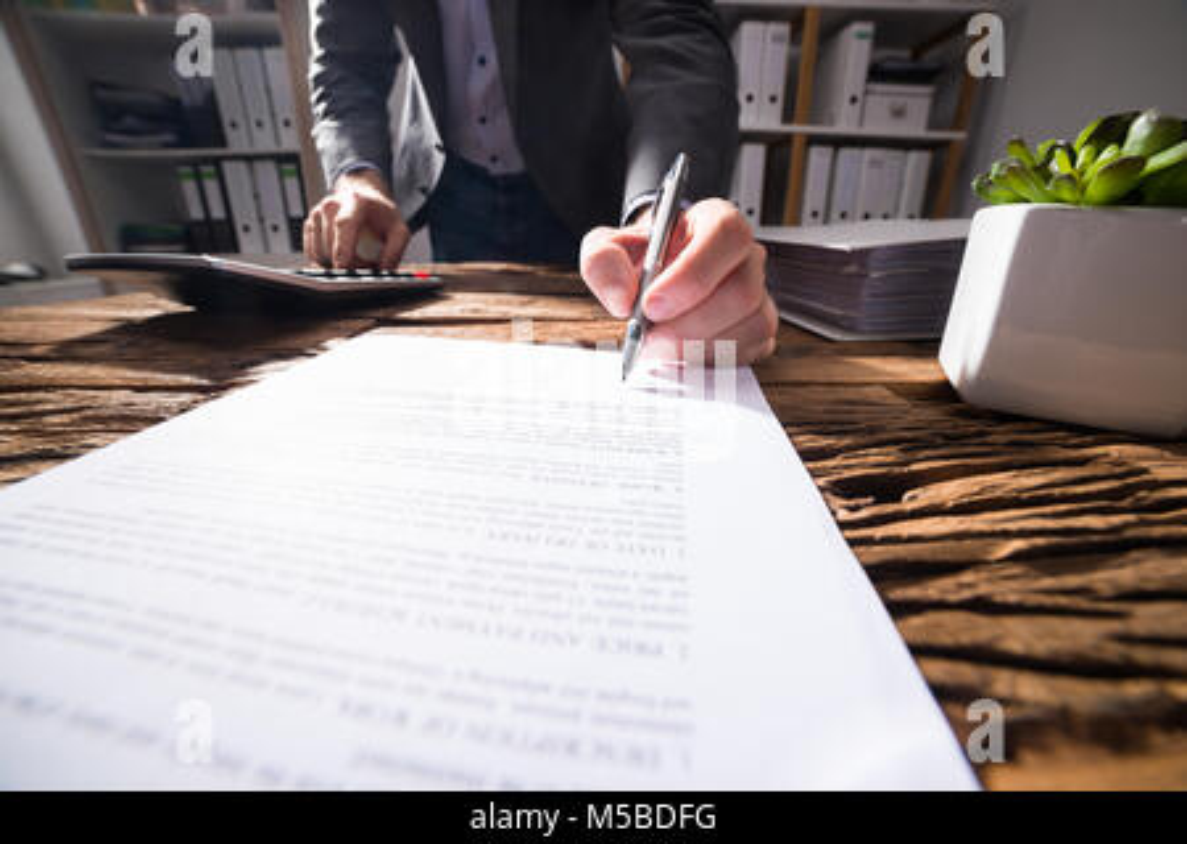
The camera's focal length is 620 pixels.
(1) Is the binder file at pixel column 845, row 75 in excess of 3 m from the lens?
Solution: no
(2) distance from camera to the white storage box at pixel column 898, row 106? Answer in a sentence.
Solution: It's 1.84 m away.
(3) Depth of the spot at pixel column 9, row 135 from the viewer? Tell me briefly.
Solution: 1.85 m.
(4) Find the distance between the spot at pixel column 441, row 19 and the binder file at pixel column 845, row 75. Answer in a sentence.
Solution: The distance is about 1.20 m.
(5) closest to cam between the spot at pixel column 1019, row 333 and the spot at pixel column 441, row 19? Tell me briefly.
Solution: Closer: the spot at pixel column 1019, row 333
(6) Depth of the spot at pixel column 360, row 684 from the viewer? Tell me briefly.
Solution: 0.33 m.
